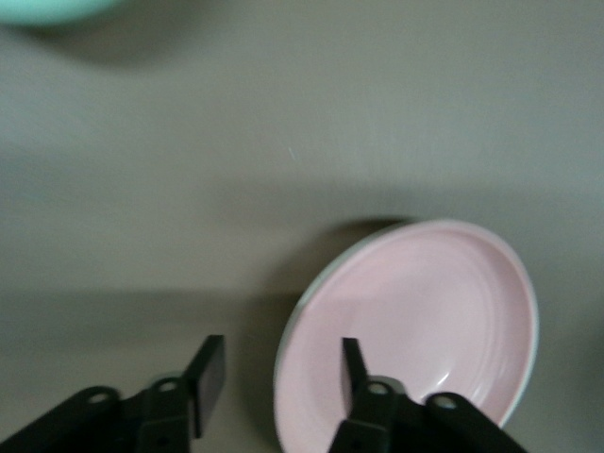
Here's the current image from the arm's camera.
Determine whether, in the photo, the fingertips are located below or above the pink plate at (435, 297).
The fingertips appear below the pink plate at (435, 297) in the photo.
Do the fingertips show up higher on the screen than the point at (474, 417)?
Yes.
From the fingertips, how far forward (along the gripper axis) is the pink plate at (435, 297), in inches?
Close to 3in.
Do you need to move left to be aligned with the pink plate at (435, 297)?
no
